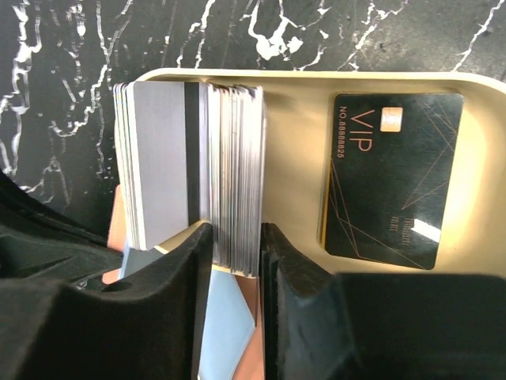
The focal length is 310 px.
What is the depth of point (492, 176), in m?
0.138
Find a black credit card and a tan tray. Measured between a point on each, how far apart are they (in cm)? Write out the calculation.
Black credit card: at (394, 140), depth ≈ 14.5 cm
Tan tray: at (299, 96), depth ≈ 16.3 cm
Offset in the image plane ≈ 4.9 cm
Depth offset = 16.3 − 14.5 = 1.8 cm
Total distance = √(offset in the image plane² + depth offset²) = √(4.9² + 1.8²) = 5.2 cm
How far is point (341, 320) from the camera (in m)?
0.037
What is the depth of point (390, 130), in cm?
14.5
